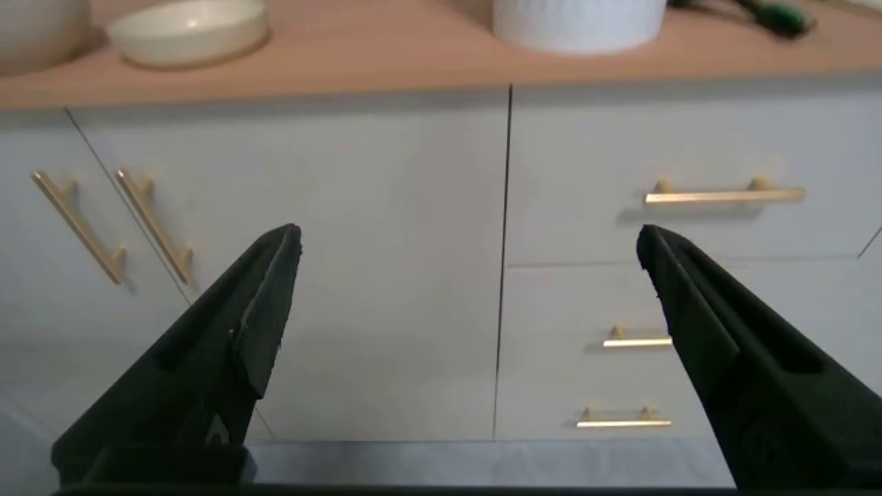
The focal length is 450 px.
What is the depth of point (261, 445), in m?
0.944
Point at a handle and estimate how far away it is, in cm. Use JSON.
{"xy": [57, 193], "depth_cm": 43.5}
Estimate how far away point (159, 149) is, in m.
0.410
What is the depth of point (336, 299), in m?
0.575
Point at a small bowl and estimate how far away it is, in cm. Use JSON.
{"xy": [195, 33], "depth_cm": 35.0}
